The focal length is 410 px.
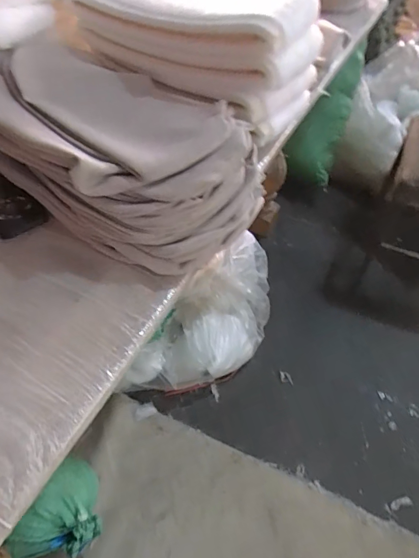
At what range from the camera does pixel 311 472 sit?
1129 millimetres

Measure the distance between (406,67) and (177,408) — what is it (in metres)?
1.765

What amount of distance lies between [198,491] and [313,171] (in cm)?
124.1

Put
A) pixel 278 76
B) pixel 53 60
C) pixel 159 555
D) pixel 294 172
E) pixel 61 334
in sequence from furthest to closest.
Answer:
pixel 294 172
pixel 159 555
pixel 53 60
pixel 278 76
pixel 61 334

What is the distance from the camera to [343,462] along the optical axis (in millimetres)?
1152

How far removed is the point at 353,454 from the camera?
1171 mm

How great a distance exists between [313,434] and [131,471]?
0.521 metres

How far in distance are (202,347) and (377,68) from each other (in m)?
1.575

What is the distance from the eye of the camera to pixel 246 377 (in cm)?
132.0

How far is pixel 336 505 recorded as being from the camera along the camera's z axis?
3.514ft

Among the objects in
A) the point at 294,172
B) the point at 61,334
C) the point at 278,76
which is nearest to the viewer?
the point at 61,334

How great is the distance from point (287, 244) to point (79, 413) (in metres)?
1.285

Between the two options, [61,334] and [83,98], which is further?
[83,98]

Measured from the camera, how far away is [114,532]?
1.044m

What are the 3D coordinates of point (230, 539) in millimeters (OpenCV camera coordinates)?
(49, 640, 1035)

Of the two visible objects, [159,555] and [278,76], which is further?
[159,555]

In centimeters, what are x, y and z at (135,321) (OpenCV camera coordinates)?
(-10.2, 5.8, 55.5)

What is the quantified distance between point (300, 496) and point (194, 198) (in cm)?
89.7

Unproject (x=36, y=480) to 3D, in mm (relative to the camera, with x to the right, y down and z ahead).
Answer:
(-183, 211, 433)

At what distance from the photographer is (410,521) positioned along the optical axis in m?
1.057

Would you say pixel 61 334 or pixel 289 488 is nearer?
pixel 61 334

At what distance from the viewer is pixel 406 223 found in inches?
63.56

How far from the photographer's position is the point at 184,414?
1230 millimetres
